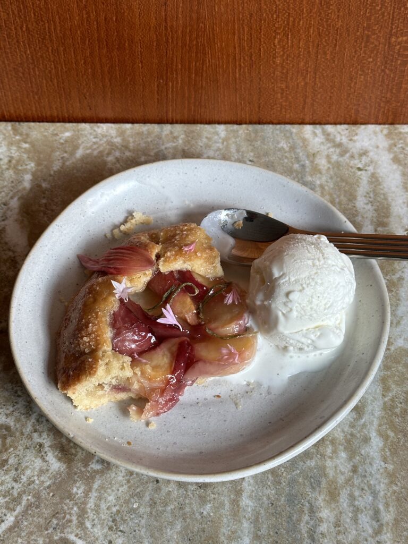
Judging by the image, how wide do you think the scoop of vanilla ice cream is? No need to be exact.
0.06 meters

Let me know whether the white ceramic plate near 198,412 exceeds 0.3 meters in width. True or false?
false

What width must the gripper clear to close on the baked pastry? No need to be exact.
0.11 meters

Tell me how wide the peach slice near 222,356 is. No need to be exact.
0.02 meters

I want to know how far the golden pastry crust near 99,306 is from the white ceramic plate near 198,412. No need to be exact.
0.08 meters

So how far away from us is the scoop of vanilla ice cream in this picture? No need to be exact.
0.42 meters

